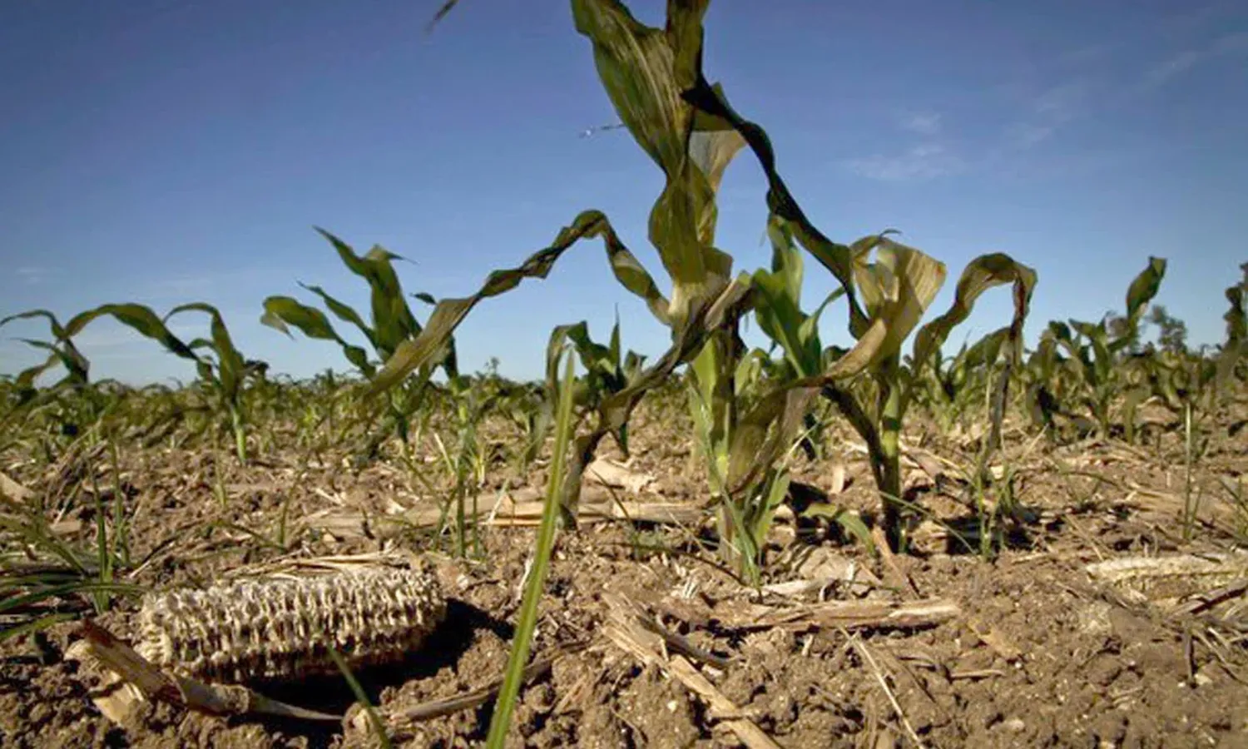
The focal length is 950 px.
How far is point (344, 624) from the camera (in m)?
0.466
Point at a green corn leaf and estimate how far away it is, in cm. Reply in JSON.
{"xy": [511, 281], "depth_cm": 60.8}
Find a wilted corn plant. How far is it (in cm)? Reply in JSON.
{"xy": [376, 334], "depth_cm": 106.1}
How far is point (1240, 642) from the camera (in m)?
0.514
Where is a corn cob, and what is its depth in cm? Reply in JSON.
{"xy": [289, 624], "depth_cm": 45.9}
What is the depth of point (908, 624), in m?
0.532
